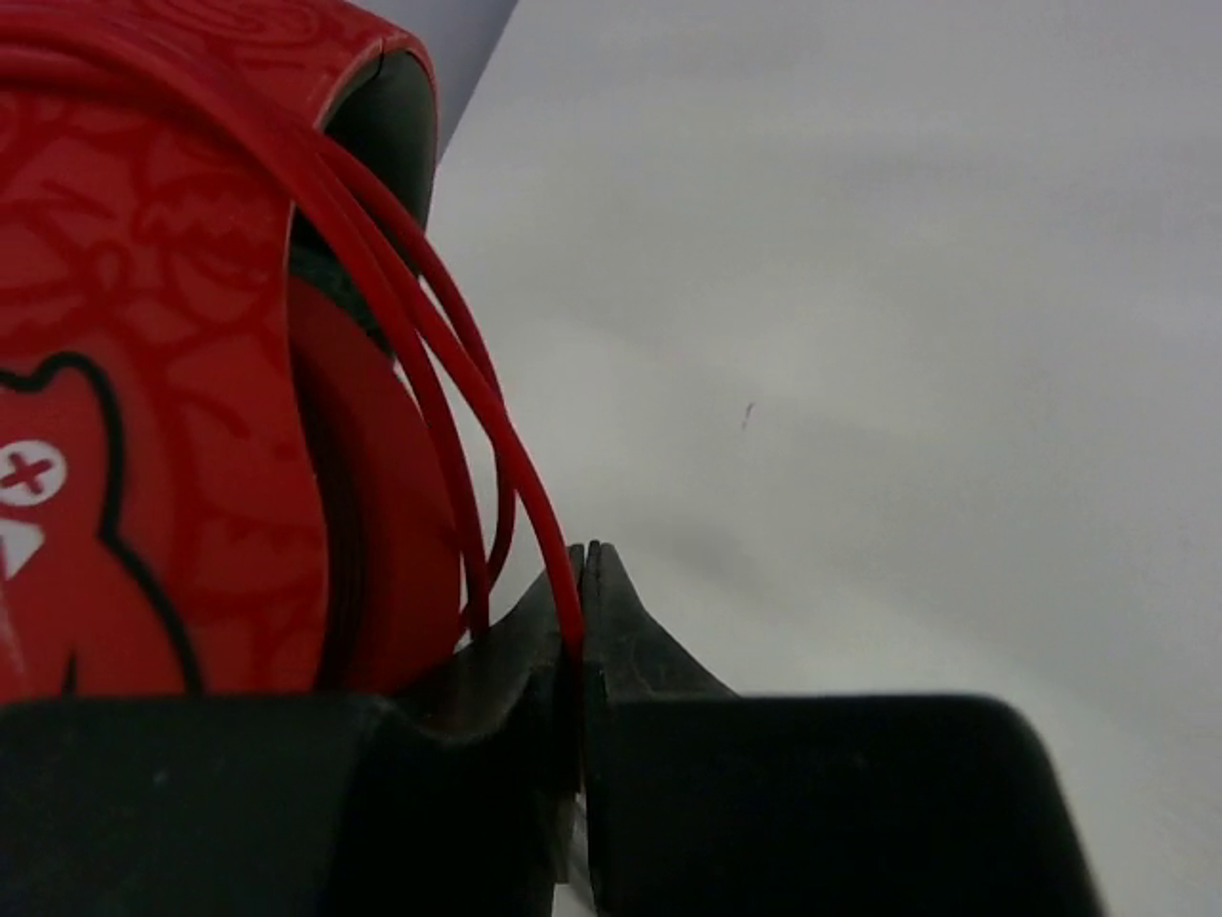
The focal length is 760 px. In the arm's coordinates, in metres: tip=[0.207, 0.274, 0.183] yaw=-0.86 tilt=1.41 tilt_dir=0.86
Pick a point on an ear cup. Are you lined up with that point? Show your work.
Ear cup: pixel (172, 440)
Spot straight below the gripper: (925, 677)
Error right in the image ≈ 0.015 m (measured parallel to the ground, though from here the point appears left of the landing spot)
Error up in the image ≈ -0.010 m (measured parallel to the ground, though from here the point appears above the landing spot)
Image right, in the arm's axes = (cos(yaw), sin(yaw)) = (cos(-0.86), sin(-0.86)) = (0.652, -0.758)
Image up, in the arm's axes = (-sin(yaw), cos(yaw)) = (0.758, 0.652)
Move = error right × image right + error up × image up = 0.015 × (0.652, -0.758) + (-0.010) × (0.758, 0.652) = (0.002, -0.018) m
Goal = tip + move = (0.207, 0.274) + (0.002, -0.018) = (0.209, 0.256) m
Distance to move = √(0.002² + (-0.018)²) = 0.018 m
Lined up (within 0.02 m)? 0.018 < 0.02, so yes
